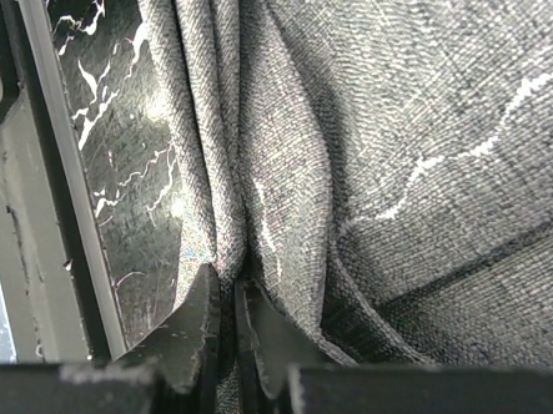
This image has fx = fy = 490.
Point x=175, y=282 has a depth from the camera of 188 millimeters.
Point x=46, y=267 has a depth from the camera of 273 millimeters.
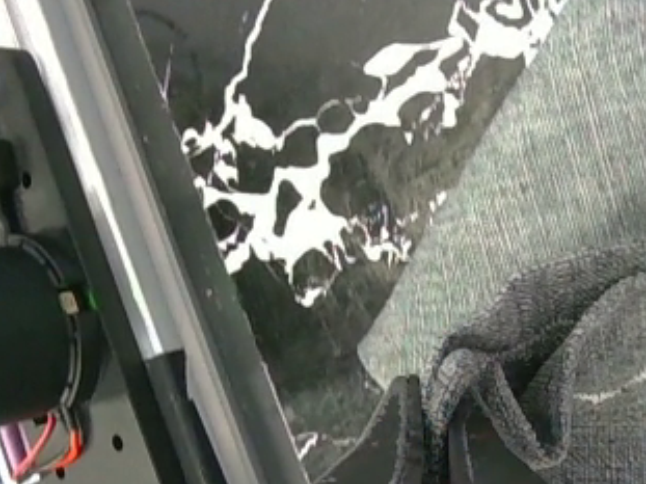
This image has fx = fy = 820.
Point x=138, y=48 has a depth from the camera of 284 millimeters.
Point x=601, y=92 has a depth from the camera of 167 millimeters.
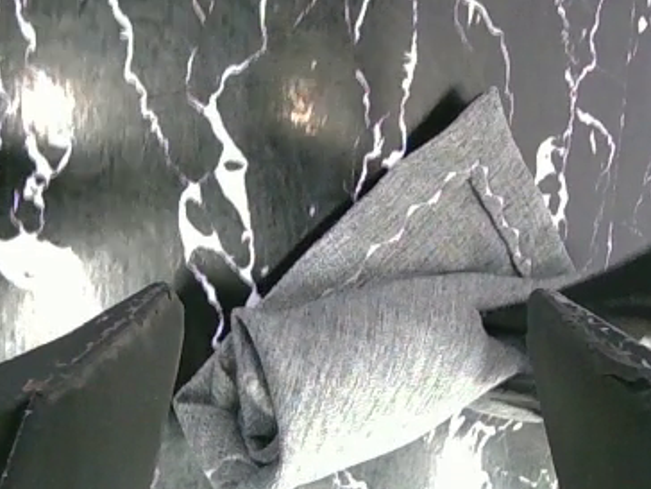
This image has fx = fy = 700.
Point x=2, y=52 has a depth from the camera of 180 millimeters.
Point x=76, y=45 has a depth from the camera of 189 millimeters.
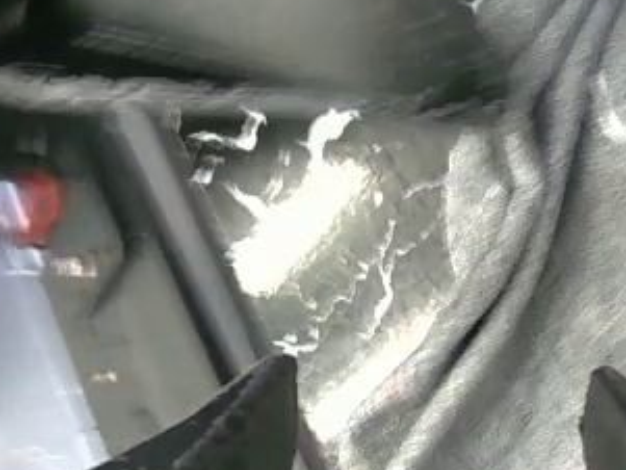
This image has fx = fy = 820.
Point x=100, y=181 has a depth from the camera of 386 millimeters.
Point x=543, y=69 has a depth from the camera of 191 millimeters.
